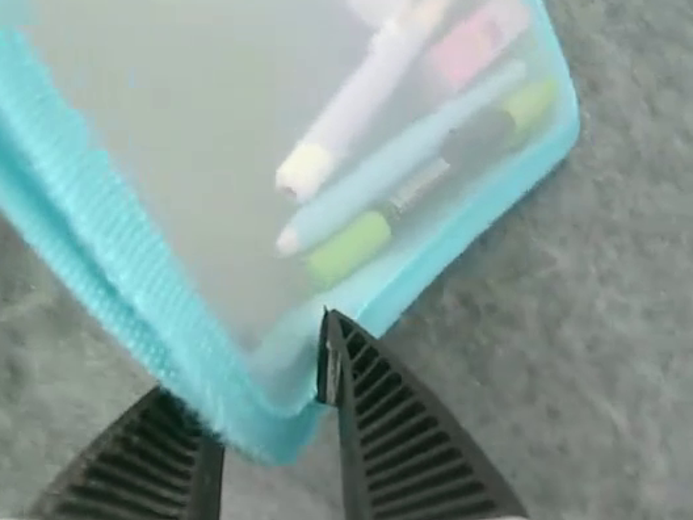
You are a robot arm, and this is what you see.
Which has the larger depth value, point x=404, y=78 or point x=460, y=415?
point x=460, y=415
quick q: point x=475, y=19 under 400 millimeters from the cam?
yes
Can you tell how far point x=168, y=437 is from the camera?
95 millimeters
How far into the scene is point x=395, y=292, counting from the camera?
176 millimeters
